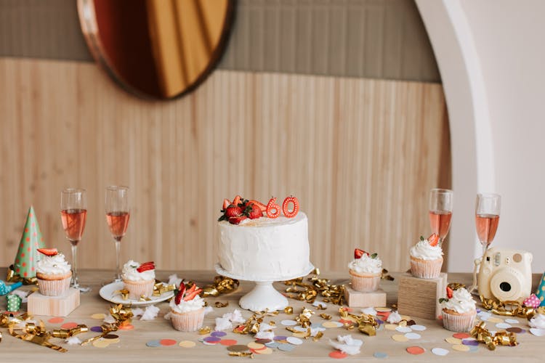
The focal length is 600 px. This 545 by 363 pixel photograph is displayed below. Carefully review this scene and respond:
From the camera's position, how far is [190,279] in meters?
1.78

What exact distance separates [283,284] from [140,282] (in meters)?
0.43

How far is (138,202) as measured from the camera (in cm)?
310

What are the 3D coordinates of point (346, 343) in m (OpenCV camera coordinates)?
(0.16, 0.36, 1.30)

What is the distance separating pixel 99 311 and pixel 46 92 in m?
1.90

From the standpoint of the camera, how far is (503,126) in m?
2.72

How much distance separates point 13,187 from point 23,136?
11.1 inches

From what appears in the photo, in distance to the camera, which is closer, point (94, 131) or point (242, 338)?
point (242, 338)

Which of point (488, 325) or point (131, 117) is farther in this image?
point (131, 117)

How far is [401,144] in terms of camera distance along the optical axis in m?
2.96

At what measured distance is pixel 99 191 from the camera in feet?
10.2

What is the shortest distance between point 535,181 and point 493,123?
331 mm

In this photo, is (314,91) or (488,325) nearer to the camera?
(488,325)

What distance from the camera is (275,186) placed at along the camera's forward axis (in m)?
3.04

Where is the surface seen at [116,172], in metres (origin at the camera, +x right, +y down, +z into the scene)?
(-0.81, -0.05, 3.10)

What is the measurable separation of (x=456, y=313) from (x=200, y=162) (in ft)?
6.23

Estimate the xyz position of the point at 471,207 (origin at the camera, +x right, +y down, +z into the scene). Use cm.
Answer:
(92, 12, 274)

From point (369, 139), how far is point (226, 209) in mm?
1557

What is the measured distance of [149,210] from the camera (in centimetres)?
311

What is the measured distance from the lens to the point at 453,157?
9.24 feet

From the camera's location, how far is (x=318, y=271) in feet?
5.88
